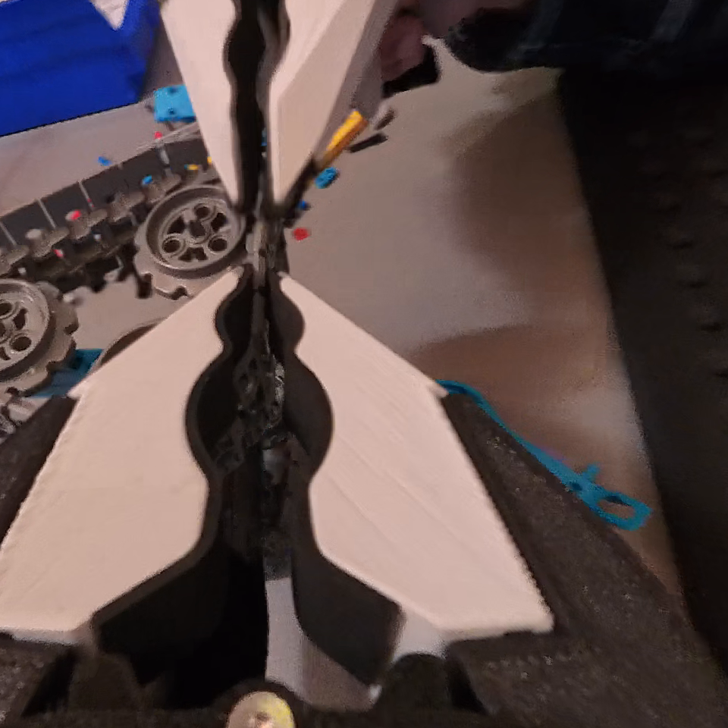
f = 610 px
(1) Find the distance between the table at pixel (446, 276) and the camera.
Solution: 322 mm
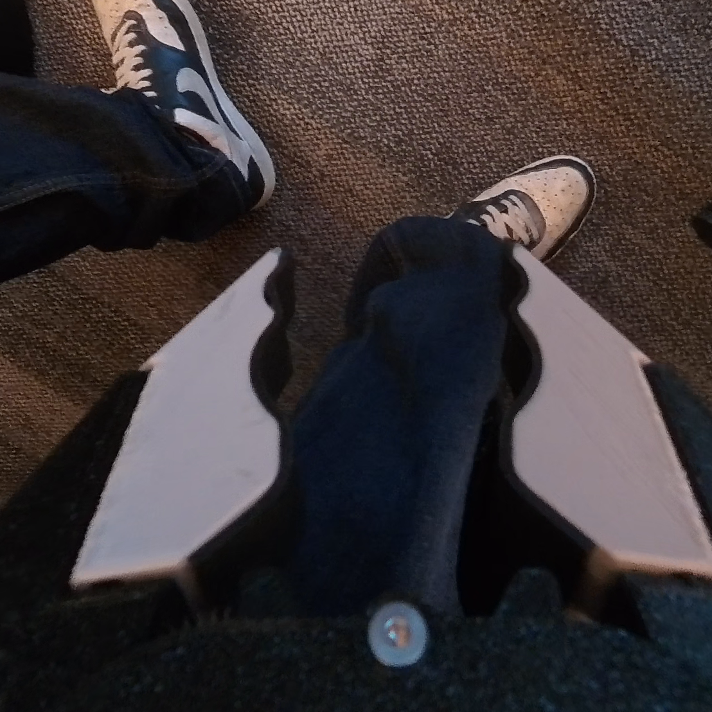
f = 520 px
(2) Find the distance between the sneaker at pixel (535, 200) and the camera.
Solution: 522 mm
